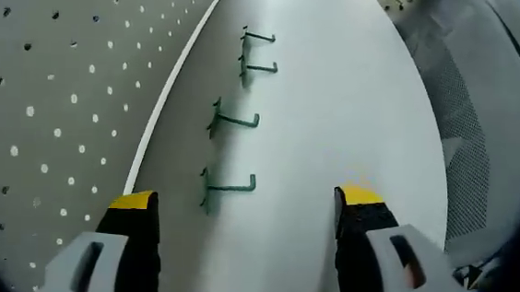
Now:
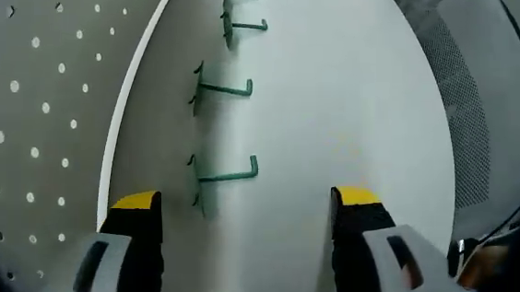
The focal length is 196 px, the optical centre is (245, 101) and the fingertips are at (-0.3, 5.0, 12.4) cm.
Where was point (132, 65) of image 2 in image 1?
[158, 104]
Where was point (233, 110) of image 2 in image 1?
[241, 137]
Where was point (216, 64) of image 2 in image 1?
[231, 101]
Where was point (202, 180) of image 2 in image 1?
[210, 188]
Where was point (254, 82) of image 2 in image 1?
[261, 116]
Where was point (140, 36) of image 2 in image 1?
[166, 78]
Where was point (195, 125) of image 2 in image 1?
[210, 146]
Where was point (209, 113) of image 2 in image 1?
[222, 139]
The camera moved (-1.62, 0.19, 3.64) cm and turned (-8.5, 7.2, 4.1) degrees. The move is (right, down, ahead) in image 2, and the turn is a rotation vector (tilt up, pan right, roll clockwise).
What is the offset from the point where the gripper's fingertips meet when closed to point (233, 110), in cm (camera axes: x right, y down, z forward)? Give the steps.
Match in image 1: (241, 137)
Lens distortion: small
Corrected for the turn = (241, 137) rotated by (8.5, -7.2, -4.1) degrees = (218, 109)
Disparity in x = 218 - 233 = -15 px
Pixels from centre = 218 - 245 = -27 px
Depth = (focal length * move right - pixels from centre * move ahead) / disparity = (196 * (-1.62) - (-27) * 3.64) / (-15) = (-317.52 - (-98.28)) / (-15) = -219.24 / (-15) = 14.6 cm
Right of the camera = (x - centre x) * depth / focal length = (233 - 245) * 14.6 / 196 = -0.9 cm
Down from the camera = (y - centre y) * depth / focal length = (110 - 101) * 14.6 / 196 = 0.7 cm
From the fingertips = (right, down, depth) - fingertips = (-0.9, 0.7, 14.6) - (-0.3, 5.0, 12.4) = (-0.6, -4.3, 2.2) cm
Between the fingers? no
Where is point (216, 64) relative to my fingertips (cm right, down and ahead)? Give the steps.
Match in image 1: (231, 101)
Lens distortion: too large to triangulate
Estimated depth ≈ 16.5 cm
Right of the camera = (x - centre x) * depth / focal length = (216 - 245) * 16.5 / 196 = -2.4 cm
Down from the camera = (y - centre y) * depth / focal length = (64 - 101) * 16.5 / 196 = -3.1 cm
From the fingertips = (right, down, depth) - fingertips = (-2.4, -3.1, 16.5) - (-0.3, 5.0, 12.4) = (-2.1, -8.1, 4.1) cm
Between the fingers? no
